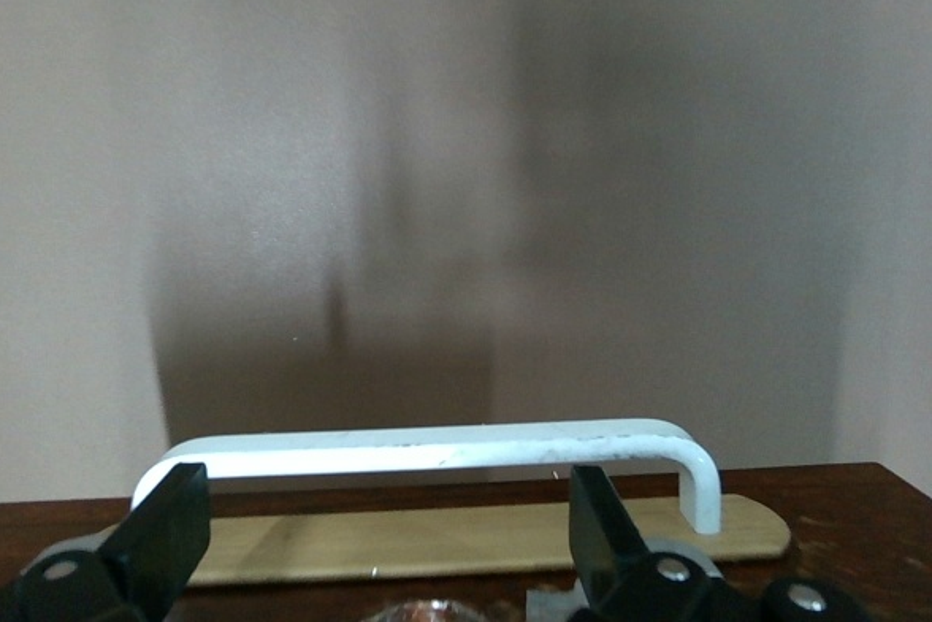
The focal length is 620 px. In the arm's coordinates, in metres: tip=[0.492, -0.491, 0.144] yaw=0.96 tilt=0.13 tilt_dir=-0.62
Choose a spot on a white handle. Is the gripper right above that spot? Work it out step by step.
White handle: pixel (427, 448)
Going straight down, the gripper lands at: (395, 440)
Gap right in the image ~ 0.009 m
Gap up in the image ~ -0.002 m
Image right, in the arm's axes = (cos(yaw), sin(yaw)) = (cos(0.96), sin(0.96)) = (0.574, 0.819)
Image up, in the arm's axes = (-sin(yaw), cos(yaw)) = (-0.819, 0.574)
Move = gap right * image right + gap up * image up = 0.009 * (0.574, 0.819) + (-0.002) * (-0.819, 0.574) = (0.007, 0.006) m
New position = tip + move = (0.492, -0.491) + (0.007, 0.006) = (0.499, -0.485) m
Distance to move = sqrt(0.007**2 + 0.006**2) = 0.009 m
Lined up (within 0.02 m)? 0.009 < 0.02, so yes
